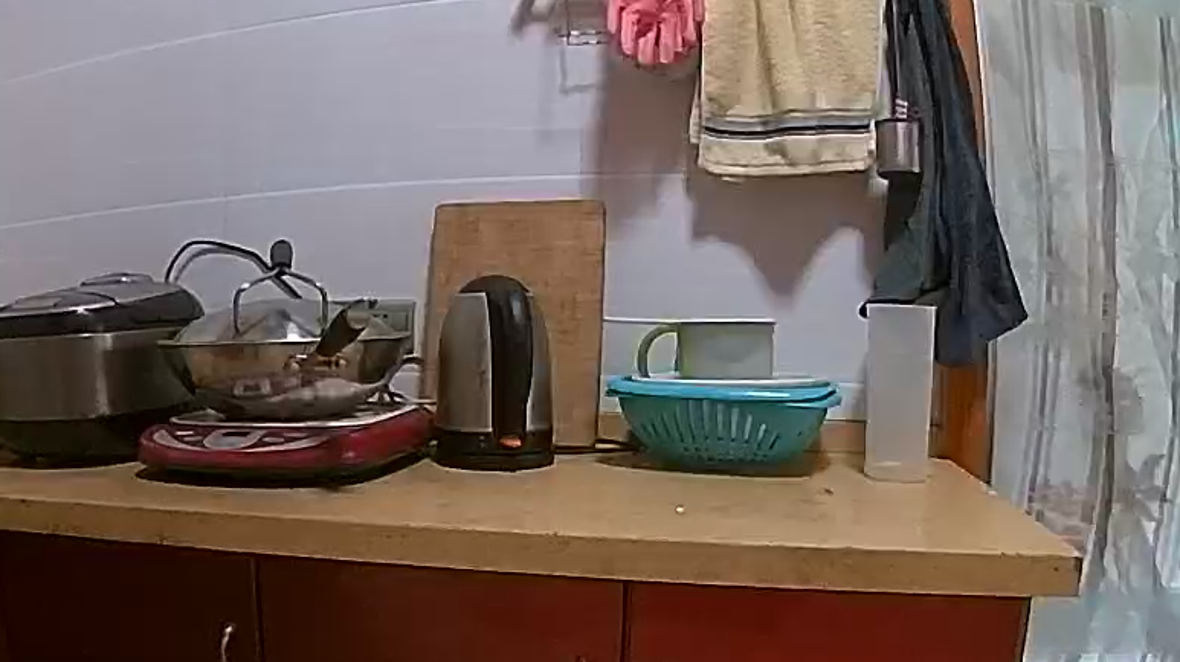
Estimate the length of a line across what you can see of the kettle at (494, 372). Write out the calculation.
Real size ≈ 13.8 cm
Endpoints: (438, 372), (551, 372)
Size in pixels = 551 − 438 = 113 px
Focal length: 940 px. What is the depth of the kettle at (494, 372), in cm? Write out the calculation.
Distance = focal length × real size ÷ size in pixels = 940 × 13.8 ÷ 113 = 114.8 cm
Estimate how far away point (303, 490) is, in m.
1.00
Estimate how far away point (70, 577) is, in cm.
98.5
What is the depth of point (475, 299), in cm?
112.0
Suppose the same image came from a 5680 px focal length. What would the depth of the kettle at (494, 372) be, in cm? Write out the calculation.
Distance = focal length × real size ÷ size in pixels = 5680 × 13.8 ÷ 113 = 693.7 cm
